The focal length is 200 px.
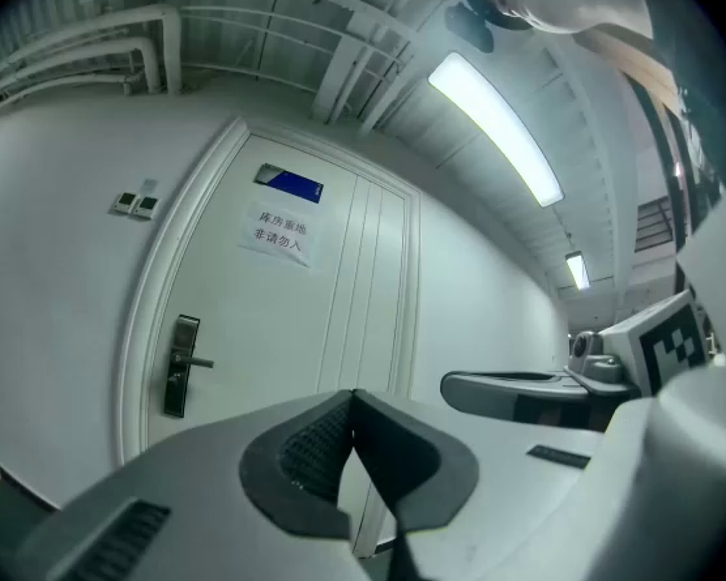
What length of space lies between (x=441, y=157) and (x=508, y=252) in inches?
44.12

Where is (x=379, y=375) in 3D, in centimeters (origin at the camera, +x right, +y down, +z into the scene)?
(7.1, 35.5, 78.5)

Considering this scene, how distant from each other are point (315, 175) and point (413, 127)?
0.883 m

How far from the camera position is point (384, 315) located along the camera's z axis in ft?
2.820

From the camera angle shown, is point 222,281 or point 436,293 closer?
point 222,281

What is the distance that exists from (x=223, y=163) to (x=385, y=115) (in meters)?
1.080

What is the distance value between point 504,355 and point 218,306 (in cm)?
178.0

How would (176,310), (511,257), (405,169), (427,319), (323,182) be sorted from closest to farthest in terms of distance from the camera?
(176,310)
(323,182)
(427,319)
(405,169)
(511,257)

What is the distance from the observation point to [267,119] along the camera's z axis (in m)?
0.758

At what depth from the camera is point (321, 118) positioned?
2.990 ft

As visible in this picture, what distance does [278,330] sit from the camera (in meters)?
0.635

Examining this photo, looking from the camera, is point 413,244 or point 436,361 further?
point 413,244

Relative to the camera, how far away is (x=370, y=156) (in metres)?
1.050

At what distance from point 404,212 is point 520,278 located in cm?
157.7

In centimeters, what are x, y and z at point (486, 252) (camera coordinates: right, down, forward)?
(99.2, -30.6, 145.3)

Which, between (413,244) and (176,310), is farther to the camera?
(413,244)

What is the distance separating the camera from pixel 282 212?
729mm

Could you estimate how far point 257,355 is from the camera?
0.583 m

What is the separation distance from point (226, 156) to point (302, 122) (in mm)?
488

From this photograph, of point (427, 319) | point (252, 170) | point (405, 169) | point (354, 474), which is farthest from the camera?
point (405, 169)

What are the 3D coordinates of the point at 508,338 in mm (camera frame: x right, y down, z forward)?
(1167, 376, 1373)

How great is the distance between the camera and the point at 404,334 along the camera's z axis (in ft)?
2.881

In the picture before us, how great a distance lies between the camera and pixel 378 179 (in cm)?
102.8
